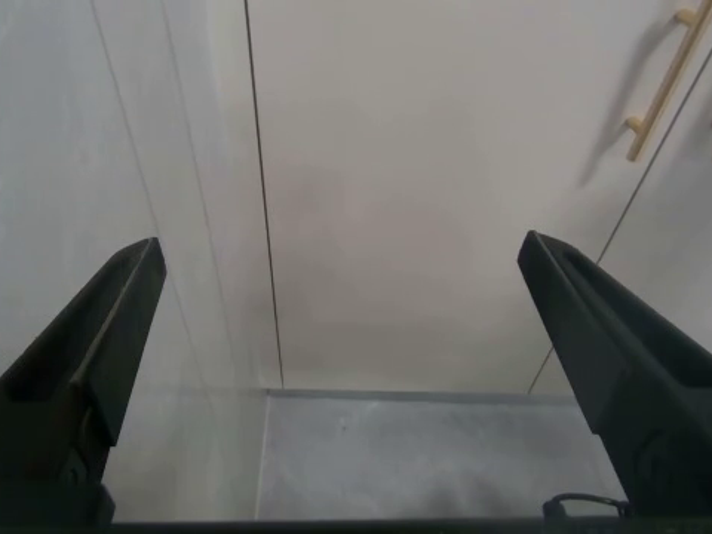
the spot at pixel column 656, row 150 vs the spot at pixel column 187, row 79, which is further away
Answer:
the spot at pixel column 656, row 150
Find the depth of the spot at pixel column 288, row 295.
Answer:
0.543m
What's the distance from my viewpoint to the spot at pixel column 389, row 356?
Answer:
0.653m
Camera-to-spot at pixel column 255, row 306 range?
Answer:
0.546m
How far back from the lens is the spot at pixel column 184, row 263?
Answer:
0.314m
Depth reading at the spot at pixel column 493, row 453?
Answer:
0.749m
